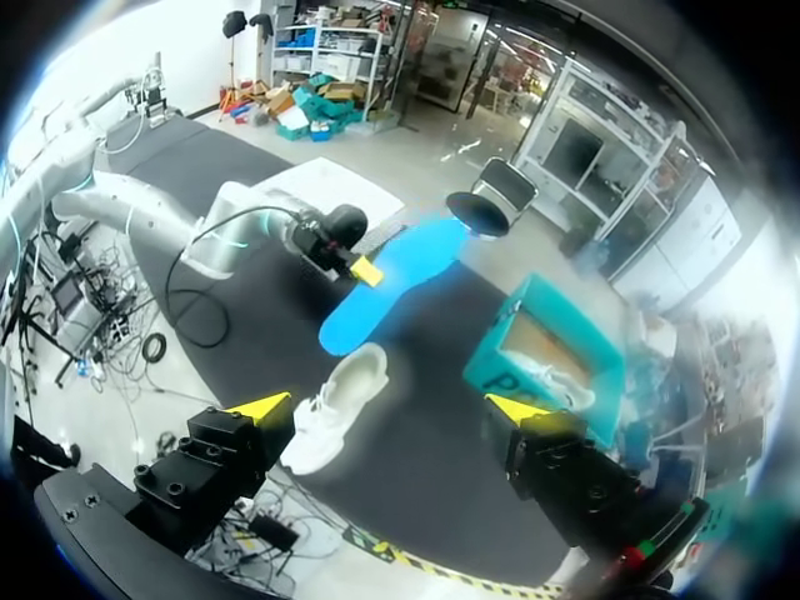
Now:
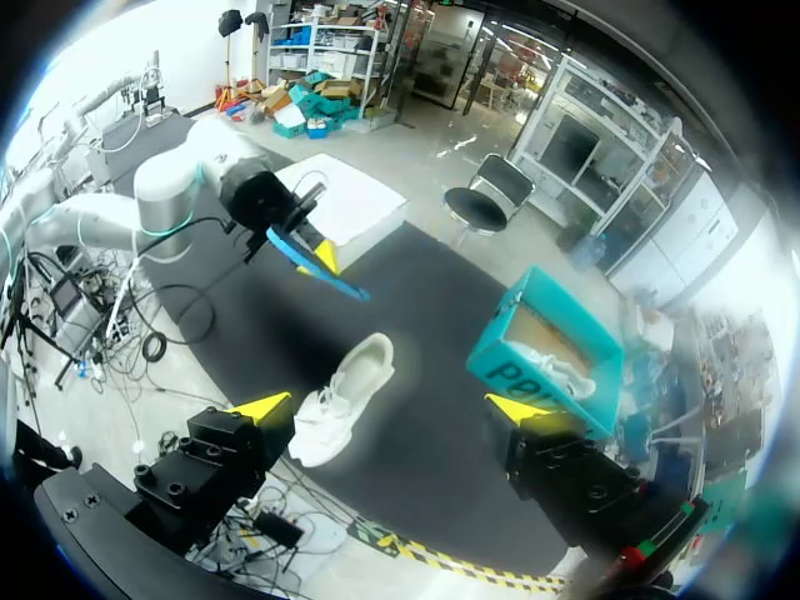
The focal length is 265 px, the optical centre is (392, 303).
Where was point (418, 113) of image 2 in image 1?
[422, 116]
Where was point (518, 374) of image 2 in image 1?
[515, 385]
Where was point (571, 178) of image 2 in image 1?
[575, 182]
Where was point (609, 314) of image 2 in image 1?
[611, 320]
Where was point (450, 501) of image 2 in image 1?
[443, 511]
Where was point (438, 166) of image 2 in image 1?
[440, 170]
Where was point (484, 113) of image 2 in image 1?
[488, 116]
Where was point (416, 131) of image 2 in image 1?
[420, 135]
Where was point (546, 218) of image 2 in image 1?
[550, 222]
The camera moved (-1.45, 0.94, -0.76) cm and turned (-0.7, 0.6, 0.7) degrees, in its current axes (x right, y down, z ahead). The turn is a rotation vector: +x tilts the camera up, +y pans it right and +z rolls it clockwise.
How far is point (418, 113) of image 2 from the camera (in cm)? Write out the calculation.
Same point in image 1: (422, 116)
Lens distortion: too large to triangulate
Depth ≈ 360.6 cm
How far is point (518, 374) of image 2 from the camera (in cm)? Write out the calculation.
Same point in image 1: (515, 385)
Lens distortion: too large to triangulate
Depth ≈ 48.7 cm
